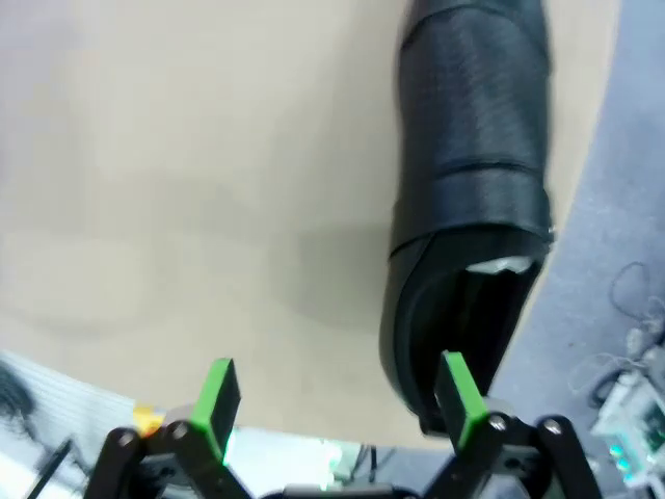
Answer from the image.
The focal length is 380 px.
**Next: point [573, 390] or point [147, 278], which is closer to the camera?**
Point [147, 278].

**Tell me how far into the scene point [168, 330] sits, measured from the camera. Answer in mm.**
286 millimeters.

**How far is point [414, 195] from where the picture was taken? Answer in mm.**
156 millimeters.

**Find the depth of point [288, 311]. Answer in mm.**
270 millimeters.

